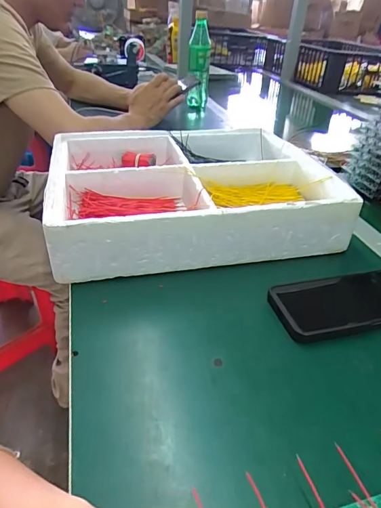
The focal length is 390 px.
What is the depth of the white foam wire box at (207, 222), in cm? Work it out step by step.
Edge pixels: (44, 236), (362, 200)
Real span ≈ 47.9 cm
Span in the image = √((362 - 44)² + (236 - 200)²) = 320 px
Distance = focal length · real span / span in the image = 390 · 47.9 / 320 = 58.4 cm
